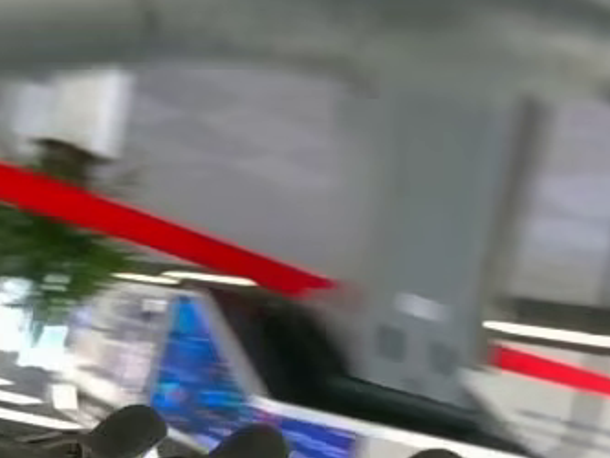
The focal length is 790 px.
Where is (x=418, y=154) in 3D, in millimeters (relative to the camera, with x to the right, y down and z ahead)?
(161, -106, 1175)

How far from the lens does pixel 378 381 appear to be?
3.567 ft

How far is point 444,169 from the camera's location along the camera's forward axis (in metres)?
1.199

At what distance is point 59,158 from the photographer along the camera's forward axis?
2.689m

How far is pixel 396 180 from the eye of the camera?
3.771 feet

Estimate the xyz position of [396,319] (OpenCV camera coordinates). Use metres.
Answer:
(0.126, 0.129, 1.125)

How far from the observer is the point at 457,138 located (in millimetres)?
1213

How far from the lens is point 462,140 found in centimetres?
121.9

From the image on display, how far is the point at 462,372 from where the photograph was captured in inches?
46.64

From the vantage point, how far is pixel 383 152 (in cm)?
116.2

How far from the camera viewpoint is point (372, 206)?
1.153 meters

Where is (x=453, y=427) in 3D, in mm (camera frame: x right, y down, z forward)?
(209, 284, 1134)
